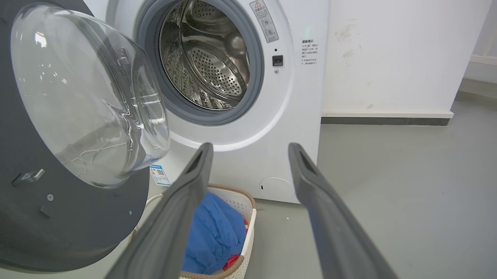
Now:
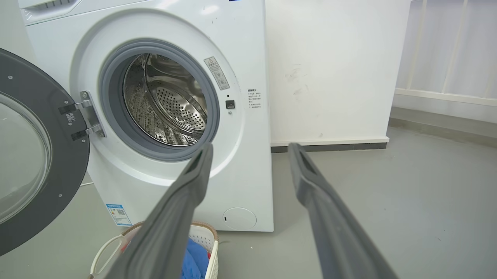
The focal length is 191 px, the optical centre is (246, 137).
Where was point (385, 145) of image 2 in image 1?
[447, 121]
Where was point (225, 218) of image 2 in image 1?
[261, 187]
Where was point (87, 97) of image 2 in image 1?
[124, 55]
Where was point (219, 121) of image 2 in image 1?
[263, 81]
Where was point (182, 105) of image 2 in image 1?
[218, 68]
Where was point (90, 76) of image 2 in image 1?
[126, 30]
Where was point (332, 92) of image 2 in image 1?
[391, 55]
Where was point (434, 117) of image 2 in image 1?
out of view
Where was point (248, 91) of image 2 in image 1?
[303, 43]
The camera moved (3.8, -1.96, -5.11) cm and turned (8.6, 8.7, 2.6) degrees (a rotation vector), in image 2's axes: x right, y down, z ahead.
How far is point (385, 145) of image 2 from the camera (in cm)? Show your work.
Match in image 1: (447, 121)
Lens distortion: too large to triangulate
Depth ≈ 111.0 cm
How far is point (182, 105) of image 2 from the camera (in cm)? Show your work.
Match in image 1: (218, 68)
Lens distortion: small
With the camera's turn undone = (218, 68) rotated by (-8.6, -8.7, -2.6) degrees = (187, 99)
Shift in y = 99 − 105 = -6 px, too small to triangulate
Depth ≈ 91.2 cm
